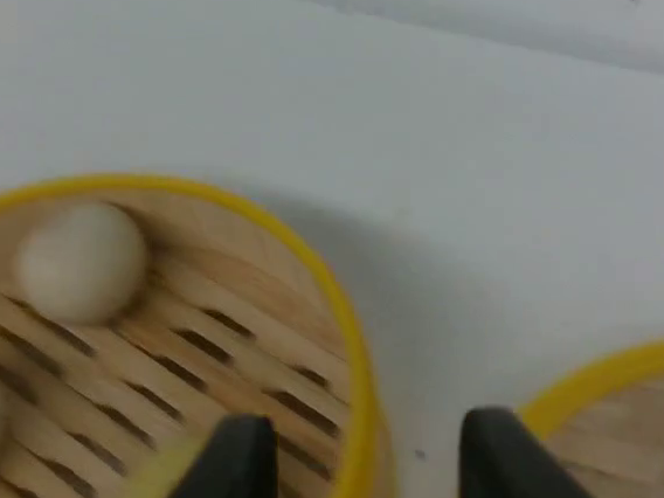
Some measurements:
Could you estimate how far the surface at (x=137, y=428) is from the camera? Around 40.6 cm.
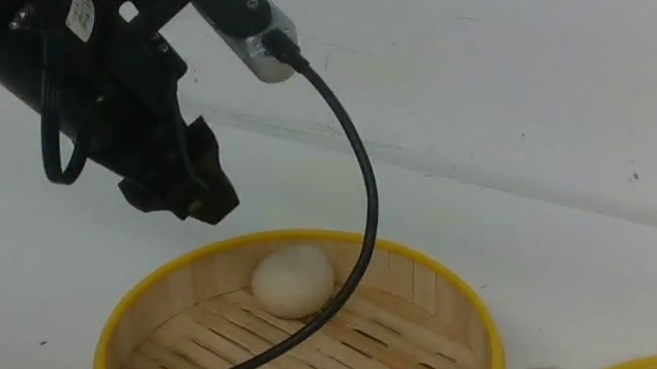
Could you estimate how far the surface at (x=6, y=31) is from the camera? Around 39.7 cm.
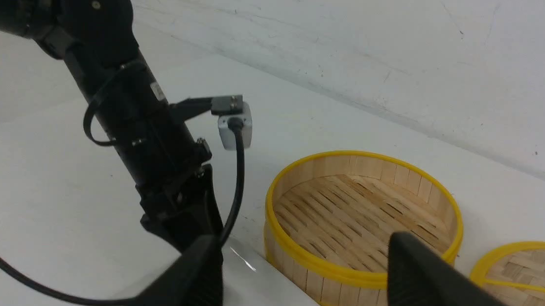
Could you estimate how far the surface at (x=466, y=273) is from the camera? Around 52.3 cm.
